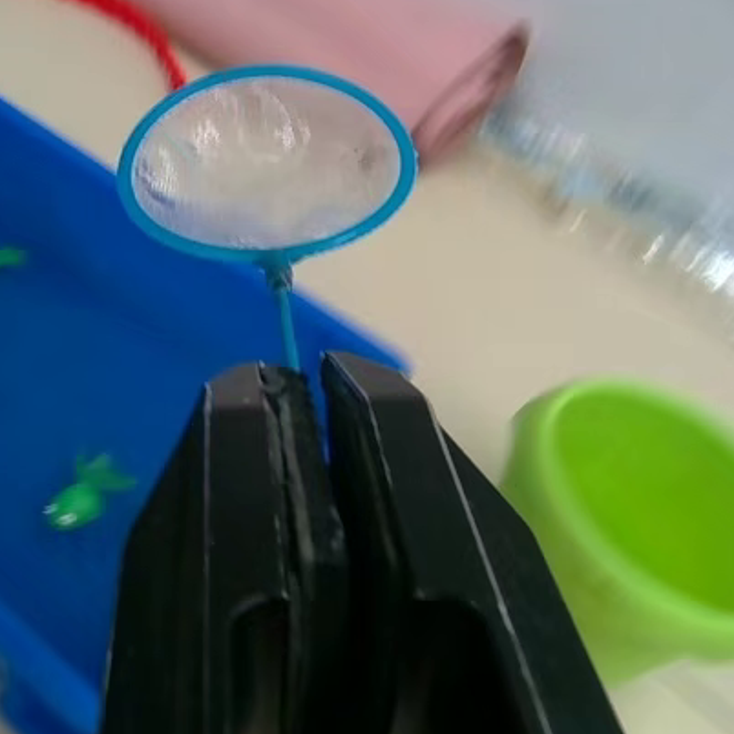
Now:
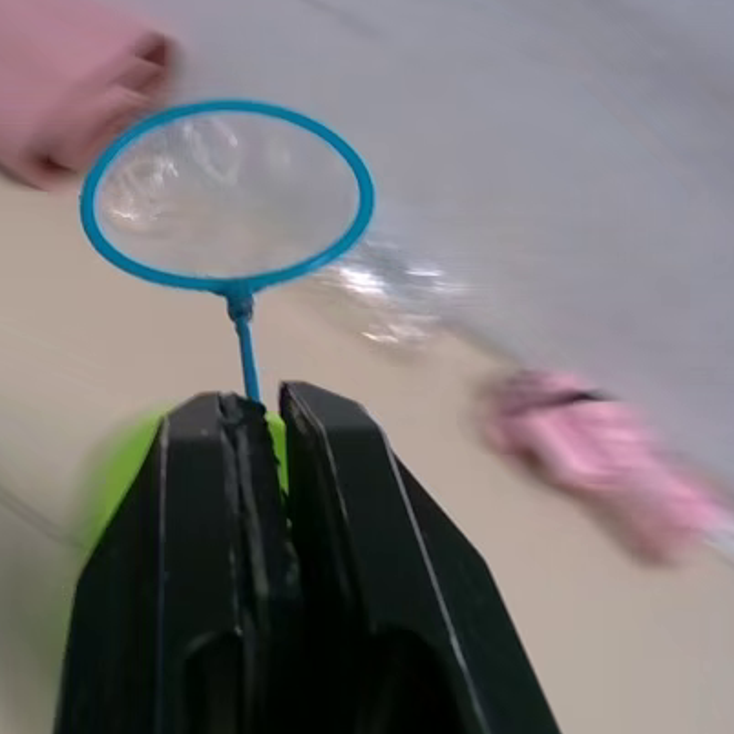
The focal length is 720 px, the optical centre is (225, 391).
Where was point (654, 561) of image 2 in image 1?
out of view
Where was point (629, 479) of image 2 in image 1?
out of view
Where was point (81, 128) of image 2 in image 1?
[444, 126]
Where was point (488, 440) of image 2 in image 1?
out of view
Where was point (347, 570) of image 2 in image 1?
on the gripper
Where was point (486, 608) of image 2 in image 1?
on the gripper
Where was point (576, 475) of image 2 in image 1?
out of view
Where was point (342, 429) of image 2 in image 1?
on the gripper
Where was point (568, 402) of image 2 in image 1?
out of view
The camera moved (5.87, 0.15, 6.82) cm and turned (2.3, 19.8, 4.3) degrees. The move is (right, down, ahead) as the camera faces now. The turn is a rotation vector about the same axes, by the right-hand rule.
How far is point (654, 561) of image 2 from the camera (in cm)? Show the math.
Match in image 1: out of view, so can't triangulate
Depth by eye ≈ 49.5 cm
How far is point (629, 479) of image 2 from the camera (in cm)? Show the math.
Match in image 1: out of view, so can't triangulate
Depth by eye ≈ 50.3 cm
